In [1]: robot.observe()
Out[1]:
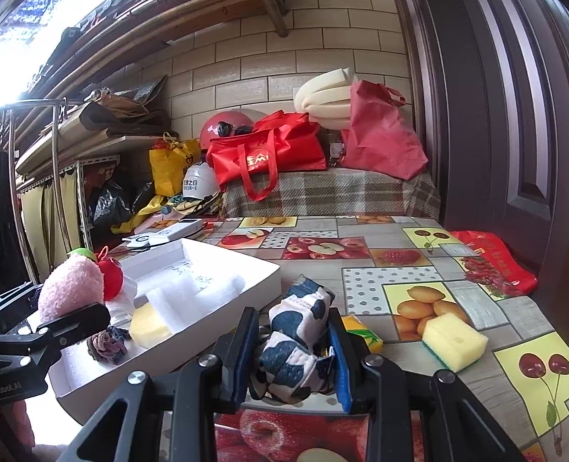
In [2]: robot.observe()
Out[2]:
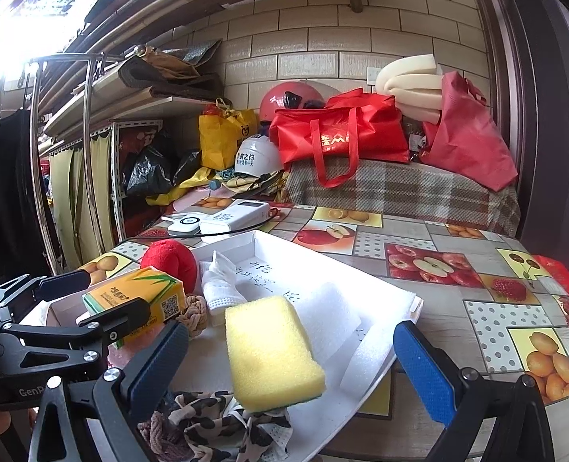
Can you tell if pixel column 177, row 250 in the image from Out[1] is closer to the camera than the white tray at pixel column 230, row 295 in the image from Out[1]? No
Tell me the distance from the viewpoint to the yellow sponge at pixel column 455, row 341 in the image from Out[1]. Close to 16.4 cm.
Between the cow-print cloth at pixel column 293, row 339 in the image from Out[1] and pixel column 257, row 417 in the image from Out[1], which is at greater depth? Pixel column 257, row 417 in the image from Out[1] is further away.
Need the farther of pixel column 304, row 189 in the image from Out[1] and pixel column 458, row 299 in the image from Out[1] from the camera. Pixel column 304, row 189 in the image from Out[1] is further away.
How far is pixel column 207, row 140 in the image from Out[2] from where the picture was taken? That's 86.3 cm.
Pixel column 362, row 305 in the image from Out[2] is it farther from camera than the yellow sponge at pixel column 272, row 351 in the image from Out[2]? Yes
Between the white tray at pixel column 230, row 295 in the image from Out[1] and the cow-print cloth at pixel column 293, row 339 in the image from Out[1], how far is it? roughly 17.2 cm
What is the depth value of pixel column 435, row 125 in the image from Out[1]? Maybe 70.3 cm.
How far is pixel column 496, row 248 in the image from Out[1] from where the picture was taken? Pixel column 496, row 248 in the image from Out[1] sits about 53.8 cm away.
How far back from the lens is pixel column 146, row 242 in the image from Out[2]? That's 41.0 cm.
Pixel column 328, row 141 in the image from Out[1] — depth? It's 92.4 cm away.
